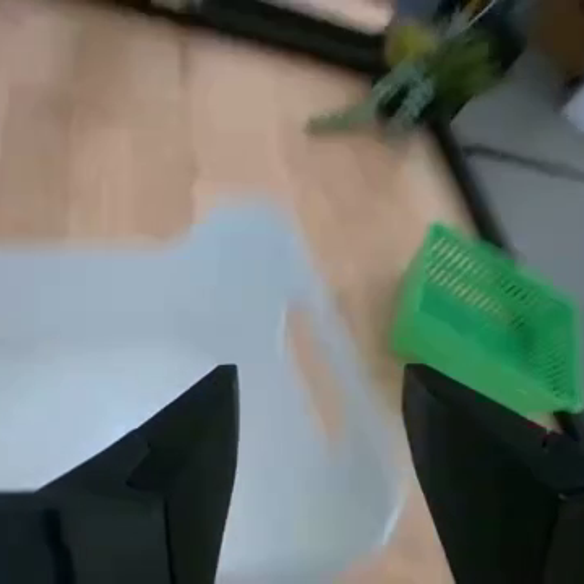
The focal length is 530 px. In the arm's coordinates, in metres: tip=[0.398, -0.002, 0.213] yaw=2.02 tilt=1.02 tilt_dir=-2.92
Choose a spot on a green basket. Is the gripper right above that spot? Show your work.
Green basket: at (485, 325)
Going straight down, the gripper lands at: (149, 551)
Error right in the picture ≈ 0.274 m
Error up in the picture ≈ 0.200 m
Picture right, in the arm's axes = (cos(yaw), sin(yaw)) = (cos(2.02), sin(2.02)) = (-0.434, 0.901)
Picture up, in the arm's axes = (-sin(yaw), cos(yaw)) = (-0.901, -0.434)
Move = error right × picture right + error up × picture up = 0.274 × (-0.434, 0.901) + 0.200 × (-0.901, -0.434) = (-0.299, 0.160) m
Target = tip + move = (0.398, -0.002) + (-0.299, 0.160) = (0.099, 0.158) m
Distance to move = √((-0.299)² + 0.160²) = 0.339 m
Lined up (within 0.02 m)? 0.339 ≥ 0.02, so no
